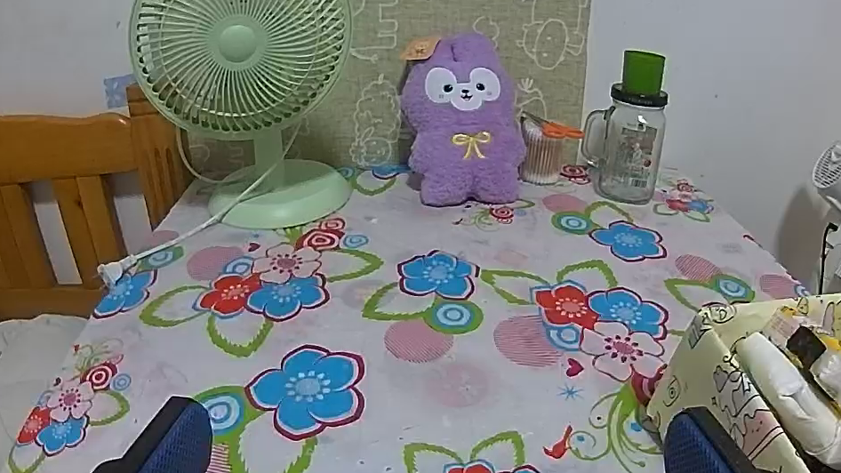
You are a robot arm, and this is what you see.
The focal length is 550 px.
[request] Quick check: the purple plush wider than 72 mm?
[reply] yes
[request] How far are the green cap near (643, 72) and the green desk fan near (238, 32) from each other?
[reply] Going straight from the green cap near (643, 72) to the green desk fan near (238, 32) covers 452 mm.
